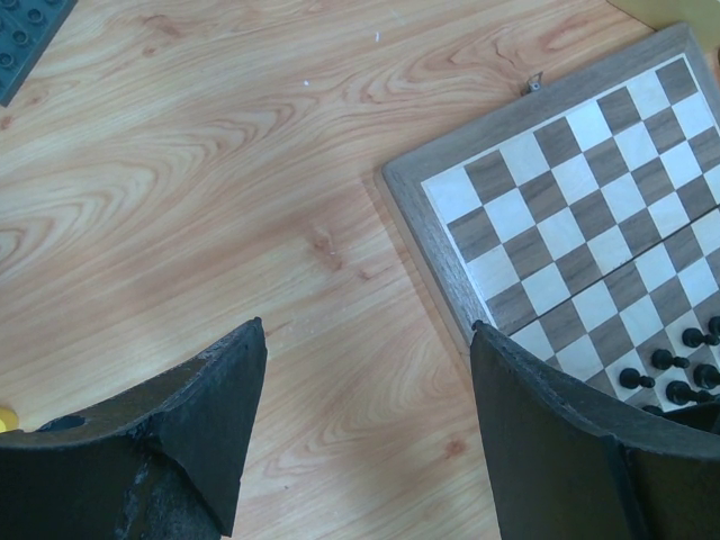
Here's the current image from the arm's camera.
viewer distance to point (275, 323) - 327 mm
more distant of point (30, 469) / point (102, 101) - Point (102, 101)
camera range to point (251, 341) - 131 mm
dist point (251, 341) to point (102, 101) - 257 mm
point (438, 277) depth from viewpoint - 327 mm
